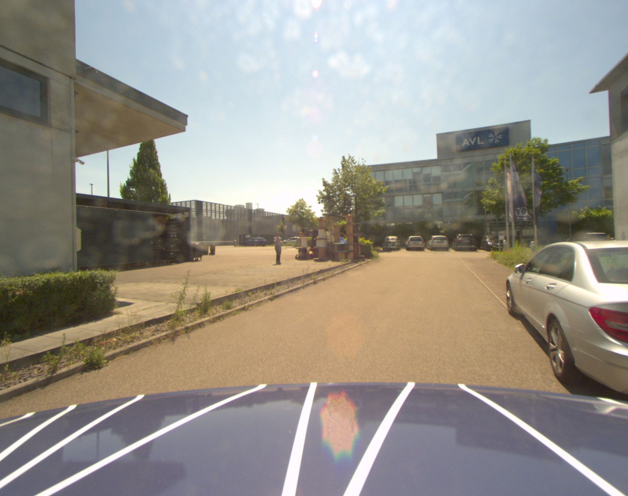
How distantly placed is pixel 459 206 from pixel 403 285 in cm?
3306

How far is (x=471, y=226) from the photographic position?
32.1 meters

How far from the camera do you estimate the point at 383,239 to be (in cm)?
3524

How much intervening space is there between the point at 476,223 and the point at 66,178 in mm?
35198

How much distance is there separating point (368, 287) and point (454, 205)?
31.9 meters

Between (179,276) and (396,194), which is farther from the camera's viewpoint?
(396,194)

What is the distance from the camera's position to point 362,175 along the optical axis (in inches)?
1279

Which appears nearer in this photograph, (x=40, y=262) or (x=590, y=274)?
(x=590, y=274)

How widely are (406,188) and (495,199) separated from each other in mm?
12405

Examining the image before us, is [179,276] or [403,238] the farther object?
[403,238]

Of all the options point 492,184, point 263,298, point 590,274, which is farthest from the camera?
point 492,184

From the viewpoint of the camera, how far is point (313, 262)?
59.0 ft

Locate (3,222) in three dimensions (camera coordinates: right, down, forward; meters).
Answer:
(-5.30, -0.44, 4.92)

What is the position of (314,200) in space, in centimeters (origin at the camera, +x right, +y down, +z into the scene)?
(8, -536, 3205)

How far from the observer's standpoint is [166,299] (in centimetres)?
761

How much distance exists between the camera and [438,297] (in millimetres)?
8023

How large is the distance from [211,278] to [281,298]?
4.69m

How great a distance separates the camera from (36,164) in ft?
17.4

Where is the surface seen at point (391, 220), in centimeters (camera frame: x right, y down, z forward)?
(1052, -381, 3891)

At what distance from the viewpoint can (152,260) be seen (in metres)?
16.3

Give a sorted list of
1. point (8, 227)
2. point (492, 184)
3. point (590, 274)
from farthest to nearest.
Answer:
point (492, 184)
point (8, 227)
point (590, 274)

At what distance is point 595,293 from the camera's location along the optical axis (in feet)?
8.73

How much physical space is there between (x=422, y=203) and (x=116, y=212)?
111 ft
